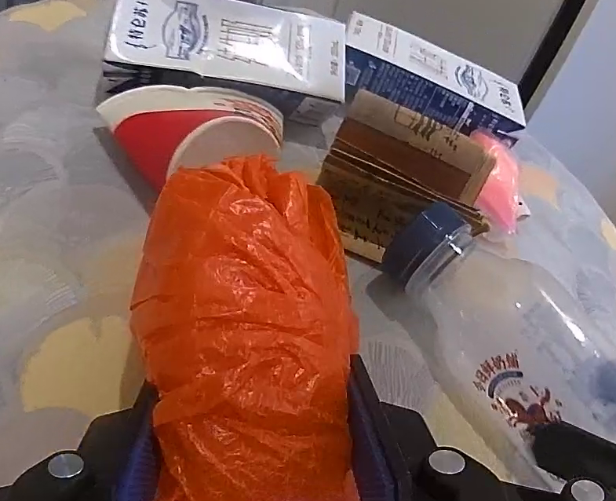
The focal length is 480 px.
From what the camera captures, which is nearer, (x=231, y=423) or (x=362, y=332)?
(x=231, y=423)

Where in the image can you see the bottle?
(518,330)

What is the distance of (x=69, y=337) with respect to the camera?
5.91 inches

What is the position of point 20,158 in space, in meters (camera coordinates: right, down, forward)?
(-0.132, -0.043, 0.192)

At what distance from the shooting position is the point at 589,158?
85.2cm

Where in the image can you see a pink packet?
(498, 181)

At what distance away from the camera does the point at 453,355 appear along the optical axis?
19.6cm

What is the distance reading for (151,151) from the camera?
7.41 inches

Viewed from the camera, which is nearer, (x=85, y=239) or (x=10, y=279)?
(x=10, y=279)

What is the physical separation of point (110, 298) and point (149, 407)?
81 mm

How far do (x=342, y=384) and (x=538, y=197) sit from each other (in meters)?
0.287

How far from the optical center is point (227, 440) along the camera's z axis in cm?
9.5

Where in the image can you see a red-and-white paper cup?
(195,126)

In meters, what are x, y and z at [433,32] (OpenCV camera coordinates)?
(0.236, -0.393, 0.796)

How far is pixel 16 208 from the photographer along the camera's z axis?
0.572ft

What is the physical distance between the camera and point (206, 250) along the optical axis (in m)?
0.124

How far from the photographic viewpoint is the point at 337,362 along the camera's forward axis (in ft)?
0.379

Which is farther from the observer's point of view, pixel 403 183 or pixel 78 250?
pixel 403 183

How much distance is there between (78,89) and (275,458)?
0.228 m

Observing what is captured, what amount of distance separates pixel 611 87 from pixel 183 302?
2.843 ft

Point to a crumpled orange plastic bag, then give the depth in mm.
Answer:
(242,299), 117 mm
